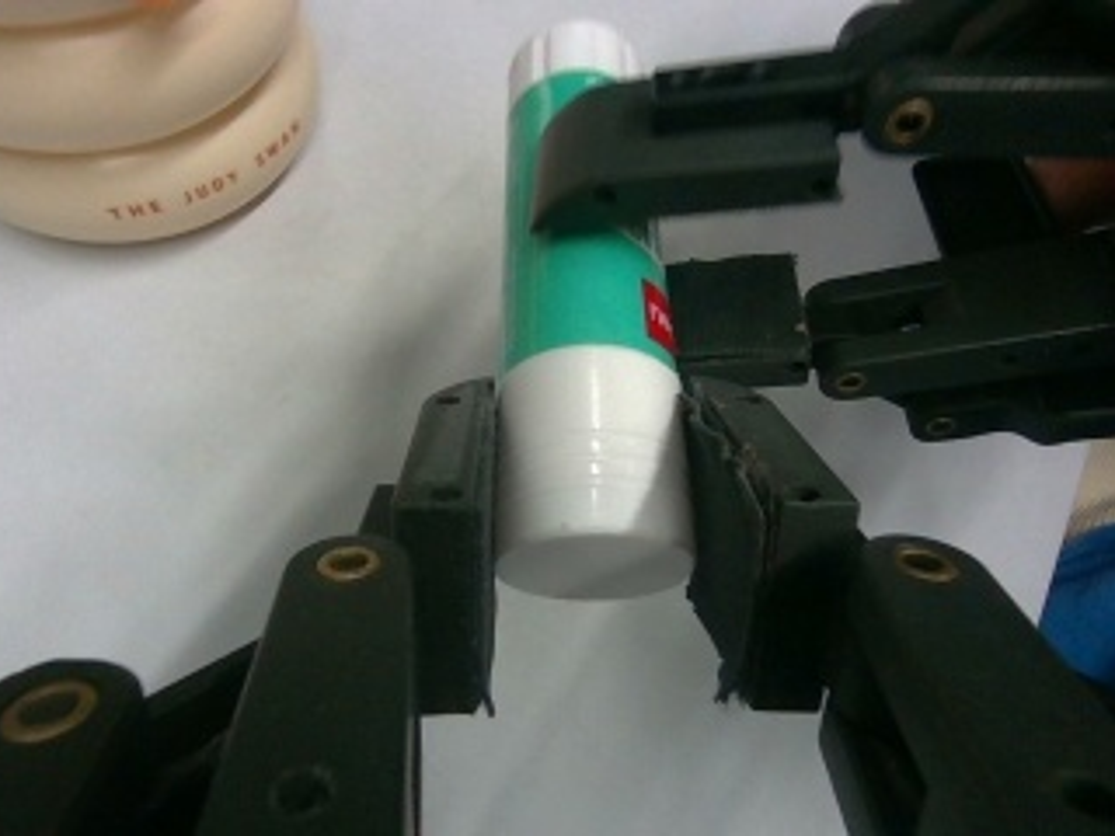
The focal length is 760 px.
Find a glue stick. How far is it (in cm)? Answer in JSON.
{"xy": [594, 527], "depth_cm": 7.5}
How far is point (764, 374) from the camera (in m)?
0.125
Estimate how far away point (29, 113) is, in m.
0.152
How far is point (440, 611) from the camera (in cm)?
7.3
